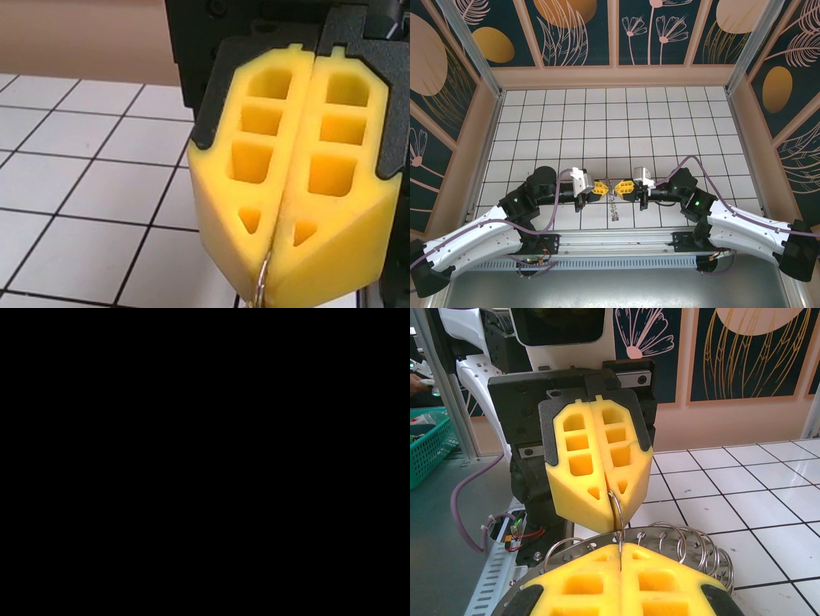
* **range the surface at (9, 132) to the surface at (193, 84):** 20.8 inches.
* **the surface at (193, 84) camera range:** 6.7 inches.
* **nearer of the surface at (384, 280) and the surface at (345, 212):** The surface at (345, 212).
* **the surface at (374, 49) distance to camera:** 5.0 inches.
